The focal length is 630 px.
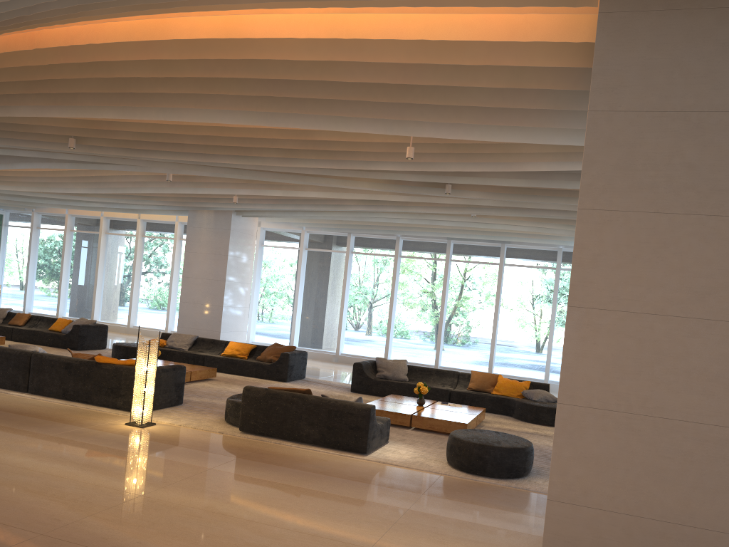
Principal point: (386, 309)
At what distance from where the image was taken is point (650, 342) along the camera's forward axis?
389 centimetres

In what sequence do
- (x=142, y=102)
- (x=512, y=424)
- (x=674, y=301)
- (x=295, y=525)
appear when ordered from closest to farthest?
(x=674, y=301) → (x=295, y=525) → (x=142, y=102) → (x=512, y=424)

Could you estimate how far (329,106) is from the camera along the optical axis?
6.33 m

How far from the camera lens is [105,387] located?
8301mm

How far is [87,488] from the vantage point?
206 inches

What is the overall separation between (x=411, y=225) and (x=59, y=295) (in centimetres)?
1197

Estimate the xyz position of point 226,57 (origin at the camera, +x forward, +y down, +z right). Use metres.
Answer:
(5.74, -2.30, -1.45)

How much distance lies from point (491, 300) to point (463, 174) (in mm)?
7758

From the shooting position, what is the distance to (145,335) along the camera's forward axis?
62.3 ft

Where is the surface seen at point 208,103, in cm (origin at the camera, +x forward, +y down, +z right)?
(654, -214, -185)

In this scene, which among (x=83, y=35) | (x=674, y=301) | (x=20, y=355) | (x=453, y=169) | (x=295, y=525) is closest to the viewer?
(x=674, y=301)

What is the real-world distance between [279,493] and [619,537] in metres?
2.92

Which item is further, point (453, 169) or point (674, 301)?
point (453, 169)

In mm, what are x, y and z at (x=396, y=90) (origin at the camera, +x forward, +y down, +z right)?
(5966, -2070, 99)

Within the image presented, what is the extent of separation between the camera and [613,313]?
13.0ft

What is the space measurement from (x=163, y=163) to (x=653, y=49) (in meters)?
7.88

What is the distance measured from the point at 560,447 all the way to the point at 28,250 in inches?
837

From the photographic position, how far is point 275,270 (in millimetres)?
17927

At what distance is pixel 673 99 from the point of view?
387 cm

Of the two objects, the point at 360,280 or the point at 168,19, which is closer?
the point at 168,19

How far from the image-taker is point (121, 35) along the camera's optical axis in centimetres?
581

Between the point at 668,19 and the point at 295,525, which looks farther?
the point at 295,525

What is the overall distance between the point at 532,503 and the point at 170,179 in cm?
833
